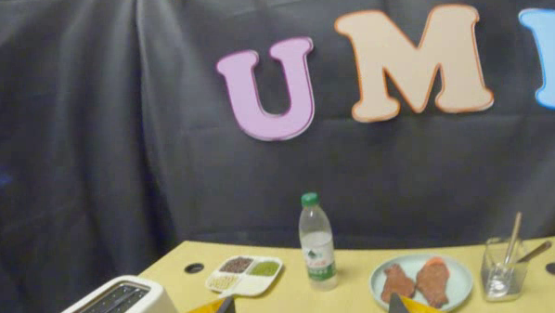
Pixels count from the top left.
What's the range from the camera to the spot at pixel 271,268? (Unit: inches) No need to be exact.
26 inches
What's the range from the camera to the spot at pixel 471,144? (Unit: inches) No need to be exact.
23 inches
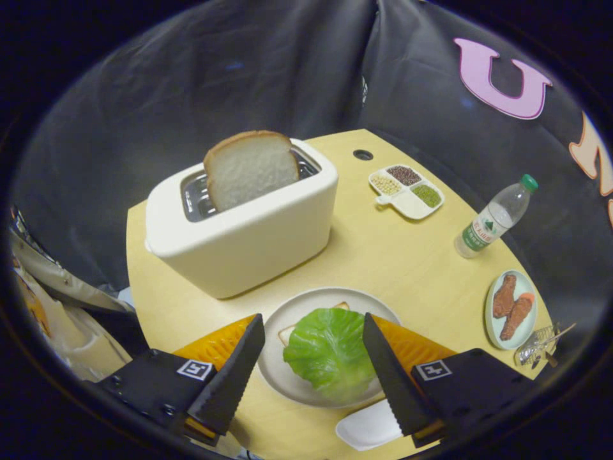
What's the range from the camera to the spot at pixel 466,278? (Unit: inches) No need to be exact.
12 inches
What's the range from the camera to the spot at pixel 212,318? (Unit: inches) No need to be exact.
10 inches
